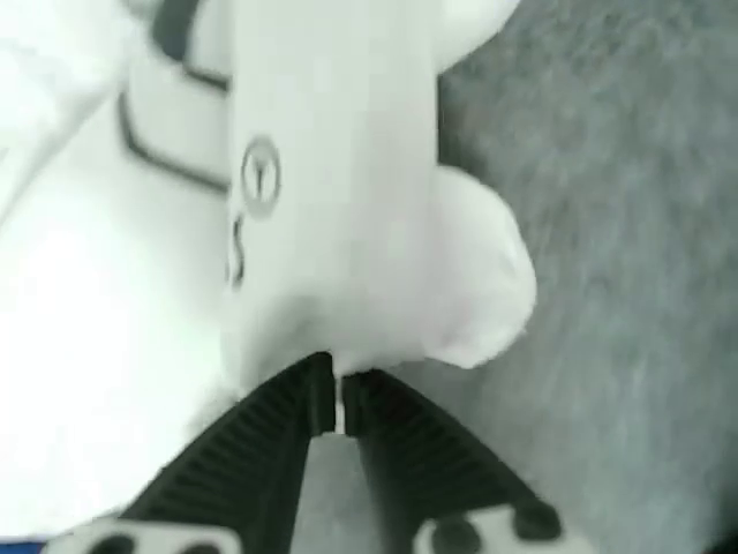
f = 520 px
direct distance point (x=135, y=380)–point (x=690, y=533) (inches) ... 8.5
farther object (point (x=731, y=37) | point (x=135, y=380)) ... point (x=135, y=380)
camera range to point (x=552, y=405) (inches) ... 7.1
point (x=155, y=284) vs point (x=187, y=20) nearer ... point (x=187, y=20)
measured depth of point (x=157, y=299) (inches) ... 6.2
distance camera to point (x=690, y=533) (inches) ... 8.0
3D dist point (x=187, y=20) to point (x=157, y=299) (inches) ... 3.1
